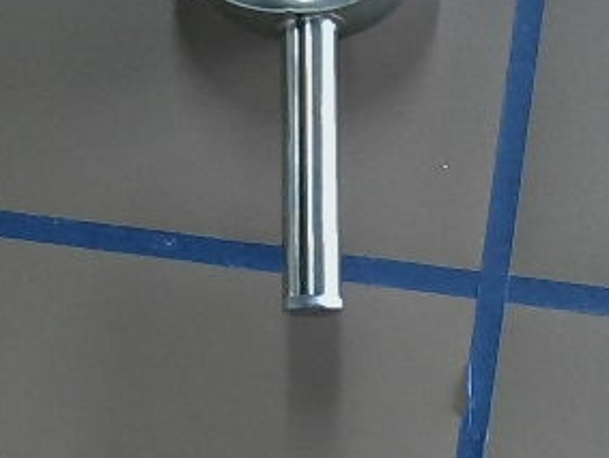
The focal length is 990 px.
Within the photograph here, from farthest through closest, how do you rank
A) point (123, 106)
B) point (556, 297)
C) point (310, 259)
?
point (123, 106) → point (556, 297) → point (310, 259)

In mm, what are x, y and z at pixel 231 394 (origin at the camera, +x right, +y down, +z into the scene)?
(-26, 60, 357)

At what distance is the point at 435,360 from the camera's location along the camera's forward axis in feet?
1.149

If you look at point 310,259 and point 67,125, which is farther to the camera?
point 67,125

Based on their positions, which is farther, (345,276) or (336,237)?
(345,276)

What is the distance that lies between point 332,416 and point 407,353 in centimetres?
3.5

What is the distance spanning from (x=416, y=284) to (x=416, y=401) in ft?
0.136

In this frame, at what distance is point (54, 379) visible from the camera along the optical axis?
0.364 m

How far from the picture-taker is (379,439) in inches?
13.74

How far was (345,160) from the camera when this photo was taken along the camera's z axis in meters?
0.362

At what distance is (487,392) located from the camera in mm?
347

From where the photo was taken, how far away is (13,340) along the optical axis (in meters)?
0.367

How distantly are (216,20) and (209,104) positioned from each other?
0.032m

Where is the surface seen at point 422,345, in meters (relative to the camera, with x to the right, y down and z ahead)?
(0.042, 0.041, 0.352)

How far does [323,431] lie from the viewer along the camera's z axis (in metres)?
0.352

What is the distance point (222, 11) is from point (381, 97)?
6.5 cm

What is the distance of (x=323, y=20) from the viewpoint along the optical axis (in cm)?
32.6

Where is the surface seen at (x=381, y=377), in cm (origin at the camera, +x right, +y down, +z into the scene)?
(2.8, 5.3, 35.2)

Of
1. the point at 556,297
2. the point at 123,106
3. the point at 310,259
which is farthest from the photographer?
the point at 123,106

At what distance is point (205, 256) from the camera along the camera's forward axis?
36.4 centimetres

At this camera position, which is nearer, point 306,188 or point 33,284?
point 306,188

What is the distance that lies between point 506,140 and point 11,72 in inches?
7.27

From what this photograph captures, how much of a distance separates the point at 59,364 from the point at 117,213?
5.9 cm
